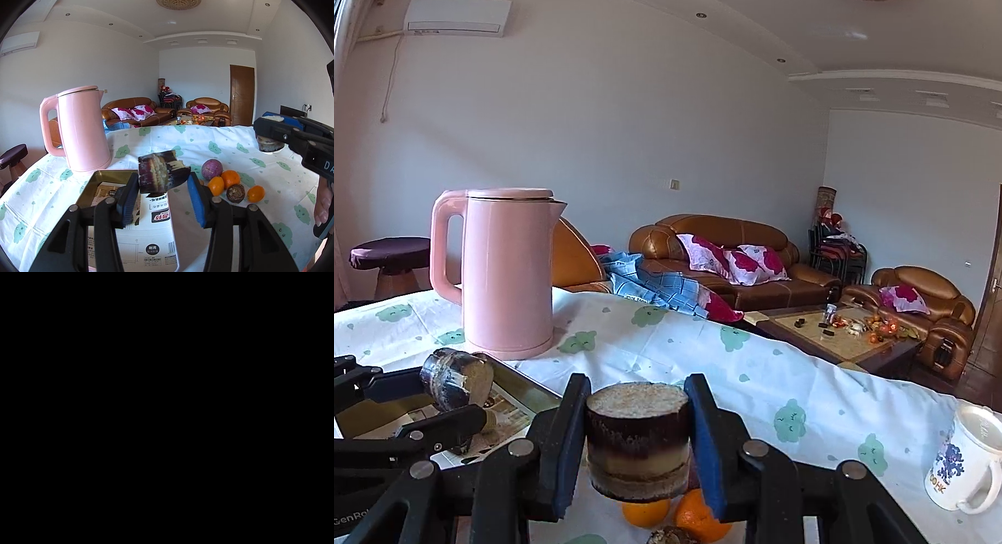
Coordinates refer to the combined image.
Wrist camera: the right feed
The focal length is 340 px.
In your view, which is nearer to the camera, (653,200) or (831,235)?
(653,200)

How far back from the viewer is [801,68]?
3.263 meters

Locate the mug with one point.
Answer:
(971, 462)

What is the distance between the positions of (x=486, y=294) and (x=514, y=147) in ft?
7.237

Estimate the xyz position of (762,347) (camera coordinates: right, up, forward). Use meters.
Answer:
(0.132, -0.101, 0.446)

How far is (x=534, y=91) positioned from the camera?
2146mm

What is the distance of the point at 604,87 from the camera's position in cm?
244.3

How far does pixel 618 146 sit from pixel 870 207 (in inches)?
127.06

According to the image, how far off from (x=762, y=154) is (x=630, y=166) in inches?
65.46

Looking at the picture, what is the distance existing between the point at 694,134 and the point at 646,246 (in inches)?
48.63

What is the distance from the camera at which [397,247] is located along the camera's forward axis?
5.125ft

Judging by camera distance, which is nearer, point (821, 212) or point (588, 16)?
point (588, 16)

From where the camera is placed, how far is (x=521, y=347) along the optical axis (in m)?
0.423

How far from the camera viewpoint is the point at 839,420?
1.169 feet

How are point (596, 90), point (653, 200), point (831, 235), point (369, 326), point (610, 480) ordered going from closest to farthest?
point (610, 480), point (369, 326), point (596, 90), point (653, 200), point (831, 235)

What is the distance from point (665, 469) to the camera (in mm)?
89

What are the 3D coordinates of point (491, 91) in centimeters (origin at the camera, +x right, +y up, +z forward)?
(-124.3, 135.5, 195.9)

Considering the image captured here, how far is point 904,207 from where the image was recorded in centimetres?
336.9
